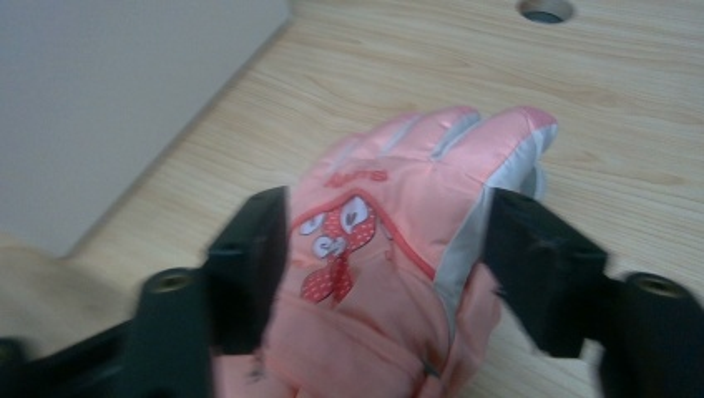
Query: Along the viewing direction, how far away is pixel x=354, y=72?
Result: 304 millimeters or so.
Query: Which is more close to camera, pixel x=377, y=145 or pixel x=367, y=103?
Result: The nearer one is pixel x=377, y=145.
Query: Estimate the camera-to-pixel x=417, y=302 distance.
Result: 107 millimeters from the camera.
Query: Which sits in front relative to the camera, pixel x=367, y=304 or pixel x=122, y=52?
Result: Pixel x=367, y=304 is the nearer one.
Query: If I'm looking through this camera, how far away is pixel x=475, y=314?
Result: 112 millimeters or so.
